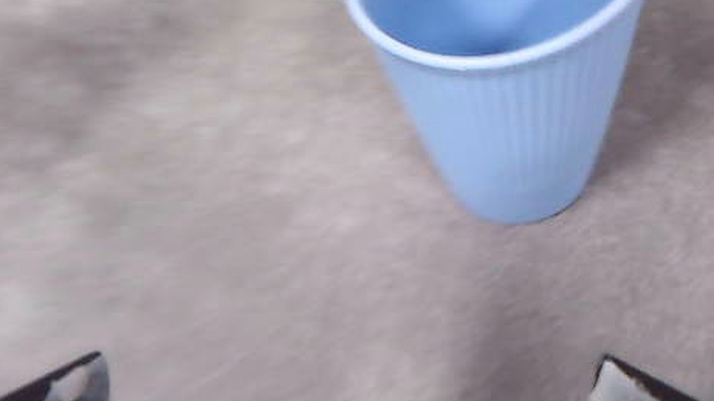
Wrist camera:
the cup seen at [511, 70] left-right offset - Right by 39mm.
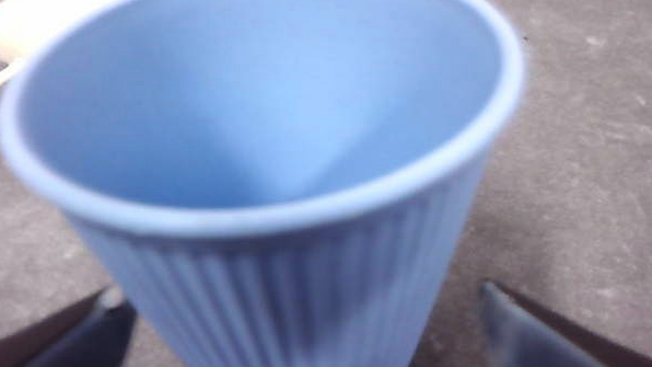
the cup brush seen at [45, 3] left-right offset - Left by 140mm.
